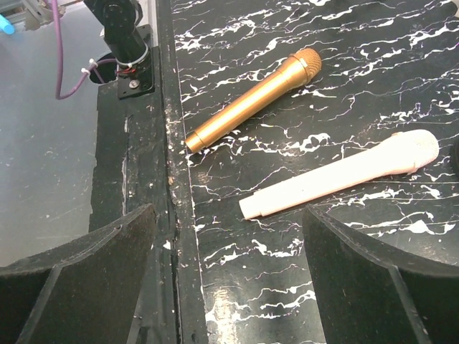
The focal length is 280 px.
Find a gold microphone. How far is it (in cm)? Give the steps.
Position in the image: (302, 66)
Endpoints: (193, 152), (317, 54)
Apparent size = sqrt((317 - 193)^2 + (152 - 54)^2) = 158 px
Physical size: about 23.0 cm
Distance = focal length * physical size / apparent size = 280 * 23.0 / 158 = 40.8 cm
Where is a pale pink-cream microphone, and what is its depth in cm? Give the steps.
Position in the image: (409, 150)
Endpoints: (245, 216), (436, 140)
Apparent size = sqrt((436 - 245)^2 + (216 - 140)^2) = 206 px
Physical size: about 23.2 cm
Distance = focal length * physical size / apparent size = 280 * 23.2 / 206 = 31.5 cm
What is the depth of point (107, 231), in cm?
10.3
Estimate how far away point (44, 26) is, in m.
0.698
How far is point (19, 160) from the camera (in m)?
0.492
